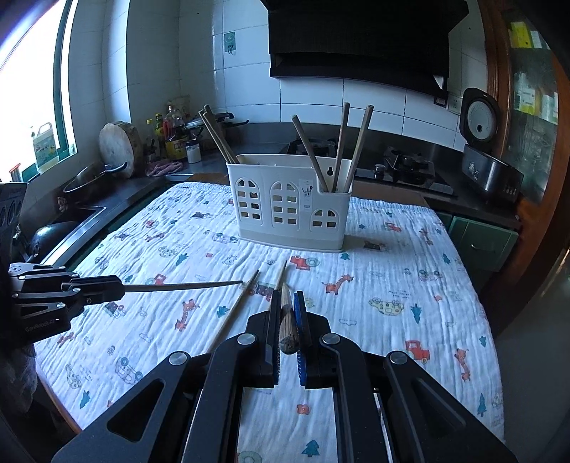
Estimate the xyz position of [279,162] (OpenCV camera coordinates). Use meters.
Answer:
(-0.008, -0.135, 0.355)

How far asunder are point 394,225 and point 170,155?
99.7 cm

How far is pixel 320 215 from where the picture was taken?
1.082 ft

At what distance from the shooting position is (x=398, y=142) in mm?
945

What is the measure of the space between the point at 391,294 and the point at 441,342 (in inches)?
4.12

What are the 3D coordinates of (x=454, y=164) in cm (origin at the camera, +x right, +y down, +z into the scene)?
(95.1, -43.4, 89.1)

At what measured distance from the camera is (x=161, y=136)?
89.6 centimetres

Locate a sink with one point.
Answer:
[82, 214]

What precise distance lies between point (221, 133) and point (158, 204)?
379mm

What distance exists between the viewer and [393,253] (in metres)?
0.357

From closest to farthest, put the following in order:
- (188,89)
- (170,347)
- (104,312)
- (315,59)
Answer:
(170,347) → (104,312) → (315,59) → (188,89)

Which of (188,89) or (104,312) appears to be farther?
(188,89)

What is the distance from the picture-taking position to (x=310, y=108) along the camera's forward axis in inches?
38.87

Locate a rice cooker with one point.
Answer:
[488,167]

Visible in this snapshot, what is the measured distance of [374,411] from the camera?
4.0 centimetres

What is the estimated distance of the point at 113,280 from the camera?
150 mm

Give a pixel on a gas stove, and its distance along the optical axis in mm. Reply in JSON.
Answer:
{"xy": [410, 167], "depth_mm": 767}

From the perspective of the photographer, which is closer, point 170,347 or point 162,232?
point 170,347

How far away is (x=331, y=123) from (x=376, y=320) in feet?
3.478

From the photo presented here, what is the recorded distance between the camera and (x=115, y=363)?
0.189m
